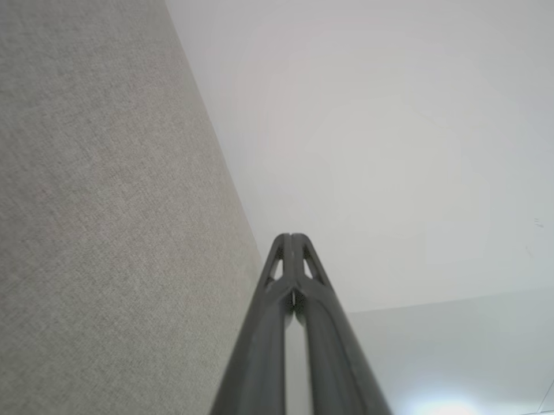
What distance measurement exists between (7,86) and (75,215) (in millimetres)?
75

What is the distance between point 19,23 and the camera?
155 millimetres

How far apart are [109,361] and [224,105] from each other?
48.6cm

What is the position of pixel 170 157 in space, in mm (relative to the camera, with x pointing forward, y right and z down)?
(275, -101, -49)

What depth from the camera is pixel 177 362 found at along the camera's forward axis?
23.4 cm

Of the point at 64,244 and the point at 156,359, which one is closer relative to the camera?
the point at 64,244

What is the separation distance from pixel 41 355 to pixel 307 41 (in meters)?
0.52

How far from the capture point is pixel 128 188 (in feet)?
0.71

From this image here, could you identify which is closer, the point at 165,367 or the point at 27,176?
the point at 27,176

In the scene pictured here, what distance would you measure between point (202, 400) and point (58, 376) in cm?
14.5

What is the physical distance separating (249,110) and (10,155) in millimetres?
461

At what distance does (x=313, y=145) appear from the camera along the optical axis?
586 millimetres

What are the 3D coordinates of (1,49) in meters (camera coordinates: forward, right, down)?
(0.144, -0.143, -0.082)

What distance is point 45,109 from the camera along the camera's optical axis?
0.538 ft

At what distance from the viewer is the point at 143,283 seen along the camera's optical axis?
213mm

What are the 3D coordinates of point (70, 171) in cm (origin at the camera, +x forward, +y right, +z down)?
(17.3, -12.3, -2.2)

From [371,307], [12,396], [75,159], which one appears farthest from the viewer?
[371,307]

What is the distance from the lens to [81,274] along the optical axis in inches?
6.69

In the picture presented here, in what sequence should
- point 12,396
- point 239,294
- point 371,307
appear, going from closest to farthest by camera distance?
point 12,396
point 239,294
point 371,307

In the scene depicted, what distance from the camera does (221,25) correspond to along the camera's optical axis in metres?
0.48

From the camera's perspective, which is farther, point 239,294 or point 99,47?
point 239,294

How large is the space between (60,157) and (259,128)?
0.45 meters

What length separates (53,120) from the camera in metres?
0.17
